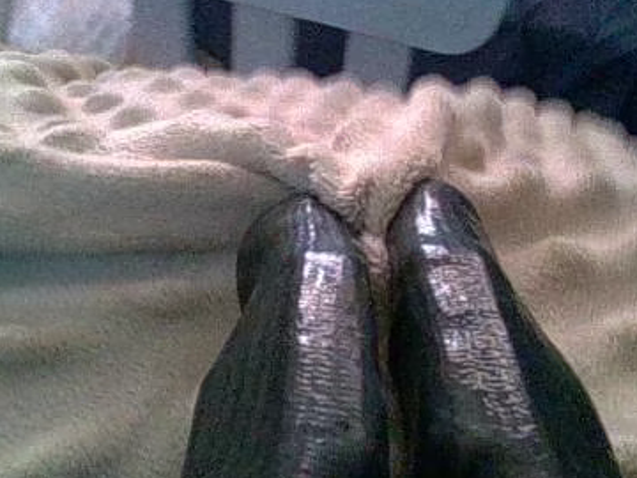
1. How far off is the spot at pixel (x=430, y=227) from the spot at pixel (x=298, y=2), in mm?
419 millimetres
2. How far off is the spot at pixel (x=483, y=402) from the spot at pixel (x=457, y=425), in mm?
3 millimetres
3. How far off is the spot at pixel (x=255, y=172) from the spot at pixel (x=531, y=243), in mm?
51 millimetres
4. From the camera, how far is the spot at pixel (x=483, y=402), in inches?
2.4 inches
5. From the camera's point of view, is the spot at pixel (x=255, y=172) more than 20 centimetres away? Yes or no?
no
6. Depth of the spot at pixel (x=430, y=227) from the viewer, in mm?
83 millimetres
